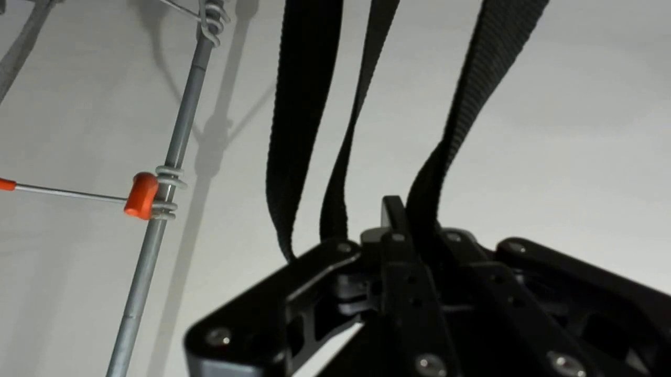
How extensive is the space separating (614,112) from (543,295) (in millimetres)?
870

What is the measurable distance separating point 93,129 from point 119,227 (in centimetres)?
25.1

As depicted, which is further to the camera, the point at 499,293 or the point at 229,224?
the point at 229,224

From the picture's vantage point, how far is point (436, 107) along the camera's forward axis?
0.83m

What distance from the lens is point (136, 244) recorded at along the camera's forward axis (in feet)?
2.63

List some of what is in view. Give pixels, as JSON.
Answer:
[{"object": "black straps", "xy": [304, 104]}]

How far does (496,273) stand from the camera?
103mm

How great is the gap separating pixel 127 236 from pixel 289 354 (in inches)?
33.04

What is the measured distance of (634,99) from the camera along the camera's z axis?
801mm

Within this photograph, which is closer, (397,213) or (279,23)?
(397,213)

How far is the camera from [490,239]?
74.2cm

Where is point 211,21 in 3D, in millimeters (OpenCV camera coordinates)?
(-247, -329, 750)

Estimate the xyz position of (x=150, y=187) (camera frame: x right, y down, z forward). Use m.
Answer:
(-0.192, -0.002, 0.395)

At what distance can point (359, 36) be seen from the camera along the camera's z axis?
2.948ft

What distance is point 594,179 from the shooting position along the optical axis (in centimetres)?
76.0

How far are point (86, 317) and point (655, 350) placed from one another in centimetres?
91.7

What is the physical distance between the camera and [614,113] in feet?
2.61

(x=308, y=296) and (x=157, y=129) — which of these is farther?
(x=157, y=129)
